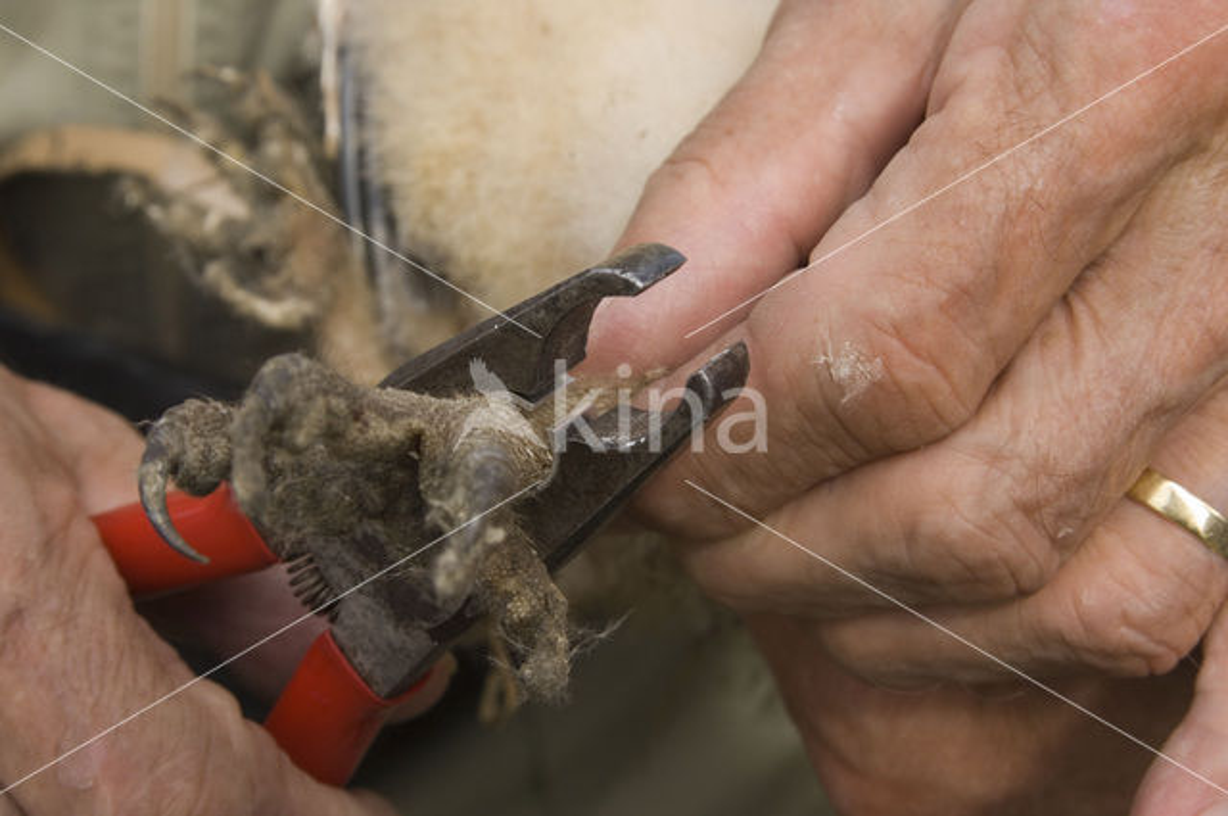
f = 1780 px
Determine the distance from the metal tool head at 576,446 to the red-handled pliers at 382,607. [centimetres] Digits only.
3.4
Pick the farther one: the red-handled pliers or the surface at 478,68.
surface at 478,68
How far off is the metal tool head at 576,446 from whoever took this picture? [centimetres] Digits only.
23.0
